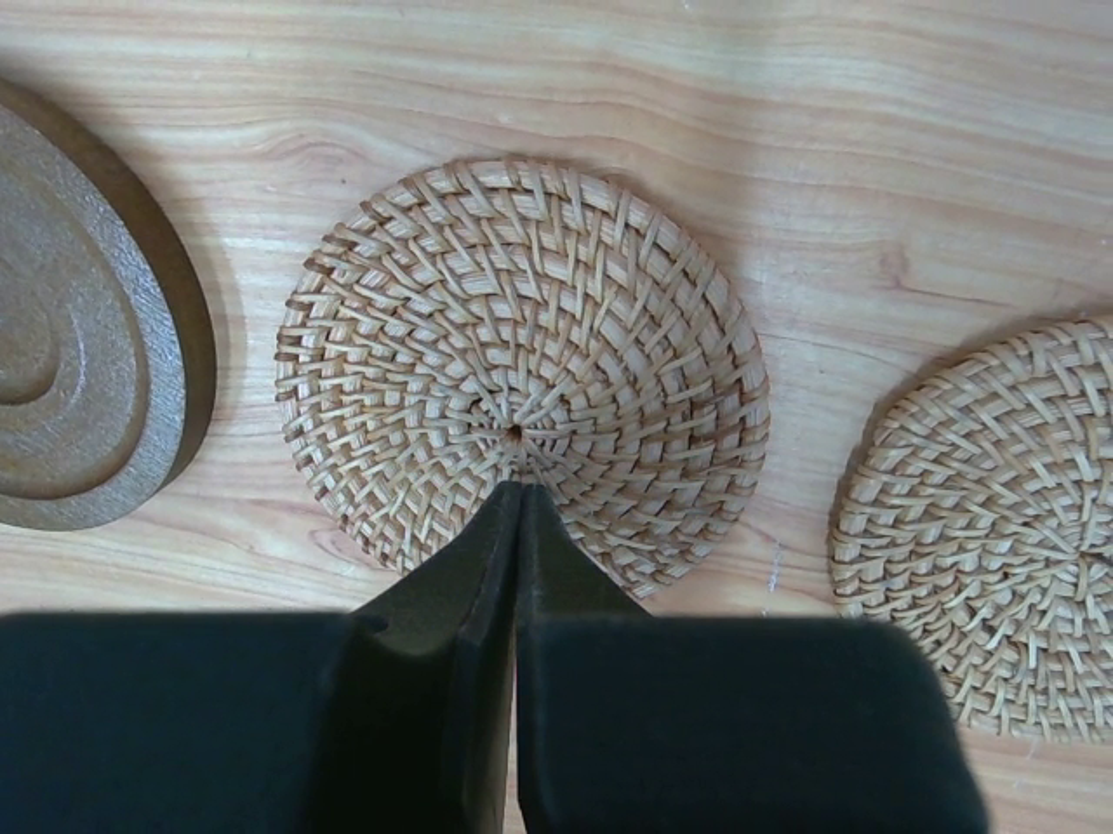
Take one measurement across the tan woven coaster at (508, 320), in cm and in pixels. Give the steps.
Real size ≈ 10.3 cm
Edges: (278, 342), (765, 399)
Apparent size = √((765 − 278)² + (399 − 342)²) = 490 px
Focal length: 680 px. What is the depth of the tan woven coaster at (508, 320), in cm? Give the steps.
Distance = focal length × real size ÷ apparent size = 680 × 10.3 ÷ 490 = 14.3 cm
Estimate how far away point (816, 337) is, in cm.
13.1
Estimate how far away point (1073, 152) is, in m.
0.112
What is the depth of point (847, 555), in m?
0.144
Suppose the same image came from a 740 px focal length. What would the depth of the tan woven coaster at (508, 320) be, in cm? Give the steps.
Distance = focal length × real size ÷ apparent size = 740 × 10.3 ÷ 490 = 15.6 cm
